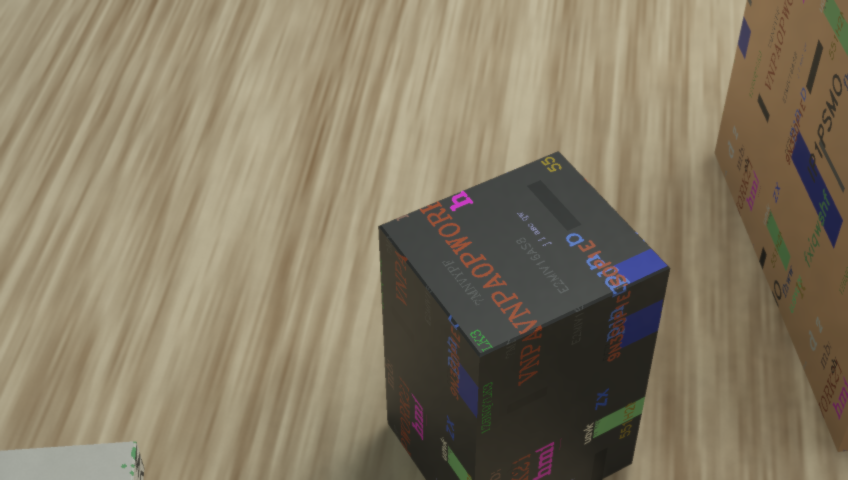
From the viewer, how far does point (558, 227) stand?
44.9 centimetres

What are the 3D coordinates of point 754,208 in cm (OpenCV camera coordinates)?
(15.1, -1.4, 59.5)

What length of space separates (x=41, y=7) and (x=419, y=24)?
0.21m

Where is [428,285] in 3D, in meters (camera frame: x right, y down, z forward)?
(0.001, 0.015, 0.431)

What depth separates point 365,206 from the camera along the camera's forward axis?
0.62 m

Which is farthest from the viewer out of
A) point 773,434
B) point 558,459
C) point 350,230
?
point 350,230

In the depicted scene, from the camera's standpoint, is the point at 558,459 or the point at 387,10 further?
the point at 387,10

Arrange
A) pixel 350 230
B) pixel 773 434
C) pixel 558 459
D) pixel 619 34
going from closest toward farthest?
1. pixel 558 459
2. pixel 773 434
3. pixel 350 230
4. pixel 619 34

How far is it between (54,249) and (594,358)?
0.919ft

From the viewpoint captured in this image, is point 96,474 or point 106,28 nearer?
point 96,474

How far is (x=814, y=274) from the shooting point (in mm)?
531

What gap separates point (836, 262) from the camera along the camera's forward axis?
1.665 ft

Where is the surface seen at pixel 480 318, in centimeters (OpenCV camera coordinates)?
(1.8, 2.5, 42.1)

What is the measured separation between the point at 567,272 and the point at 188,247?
23.2cm

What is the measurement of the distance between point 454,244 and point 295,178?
0.21 metres

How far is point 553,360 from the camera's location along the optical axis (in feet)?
1.43

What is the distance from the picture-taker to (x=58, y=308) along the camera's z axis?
0.58 m

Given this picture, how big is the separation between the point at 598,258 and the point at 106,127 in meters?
0.32

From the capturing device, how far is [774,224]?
0.57 m

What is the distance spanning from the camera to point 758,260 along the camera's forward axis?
59.8 centimetres

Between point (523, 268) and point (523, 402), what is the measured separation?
47 mm

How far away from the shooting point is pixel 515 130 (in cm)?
66.0
